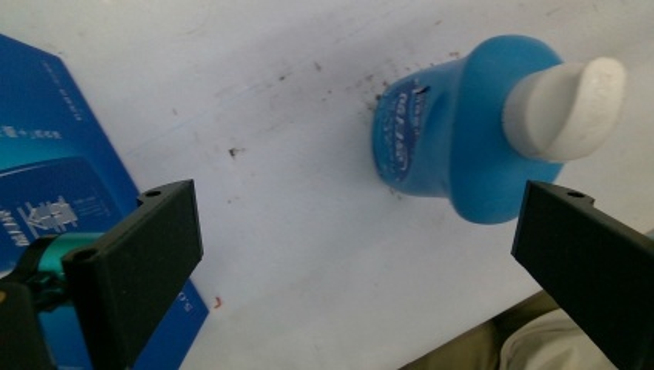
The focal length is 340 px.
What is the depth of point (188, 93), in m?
0.277
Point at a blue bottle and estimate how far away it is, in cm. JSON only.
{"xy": [443, 150], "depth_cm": 15.4}
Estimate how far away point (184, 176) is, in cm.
28.5
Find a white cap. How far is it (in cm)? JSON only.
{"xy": [563, 102], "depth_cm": 10.4}
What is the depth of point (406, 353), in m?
0.323
